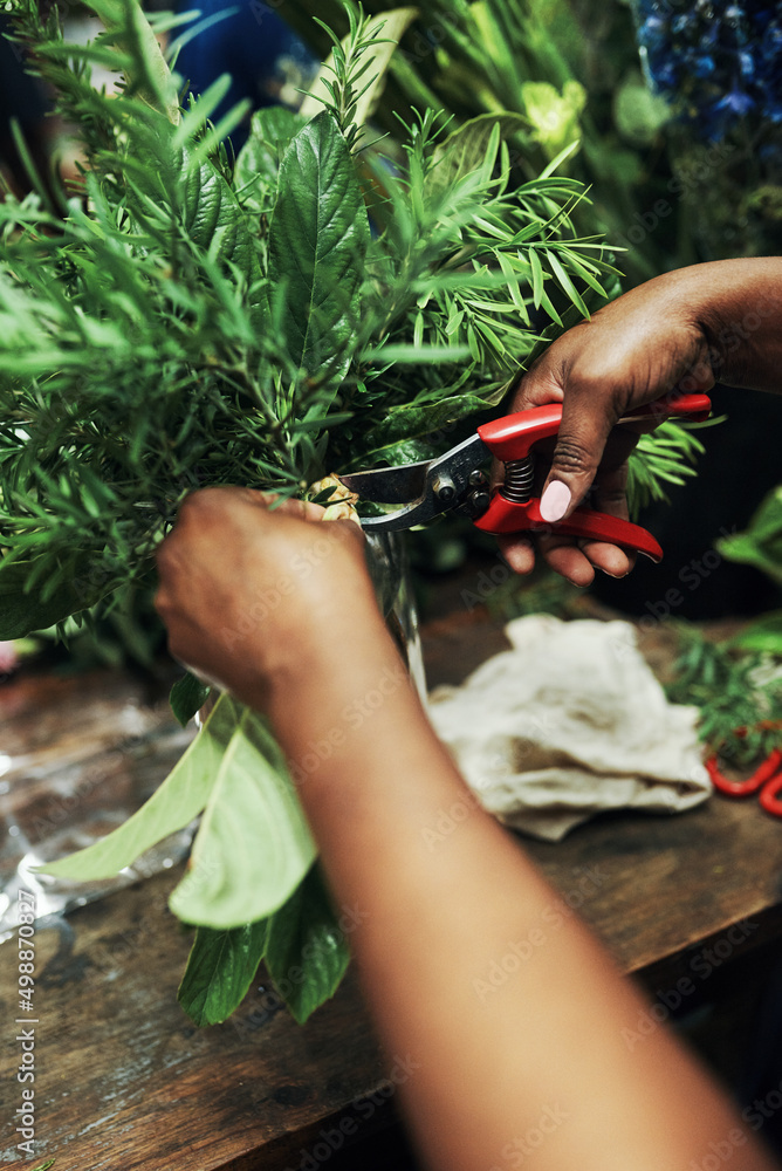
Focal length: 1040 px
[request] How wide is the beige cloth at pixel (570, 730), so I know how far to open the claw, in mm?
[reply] 205 millimeters
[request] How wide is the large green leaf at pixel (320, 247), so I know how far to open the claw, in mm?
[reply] 47 millimeters
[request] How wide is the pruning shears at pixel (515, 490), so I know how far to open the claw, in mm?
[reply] 62 millimeters
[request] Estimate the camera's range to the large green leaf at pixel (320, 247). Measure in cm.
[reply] 50.9 centimeters
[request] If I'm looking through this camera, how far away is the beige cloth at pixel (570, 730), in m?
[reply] 0.769 meters
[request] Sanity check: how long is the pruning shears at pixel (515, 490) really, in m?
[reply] 0.199 meters
